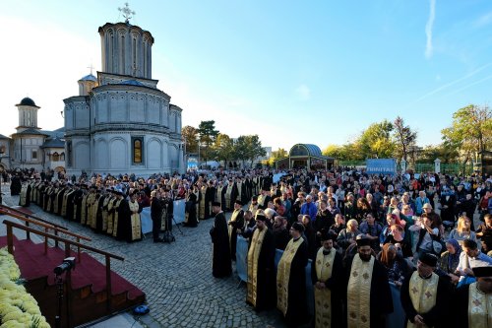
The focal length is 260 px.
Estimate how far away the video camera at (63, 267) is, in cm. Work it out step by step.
Edges: (53, 272), (75, 259)
True size ~ 36.3 cm
Apparent size = sqrt((75 - 53)**2 + (272 - 259)**2) = 26 px
Distance from the camera = focal length * true size / apparent size = 260 * 36.3 / 26 = 363.0 cm
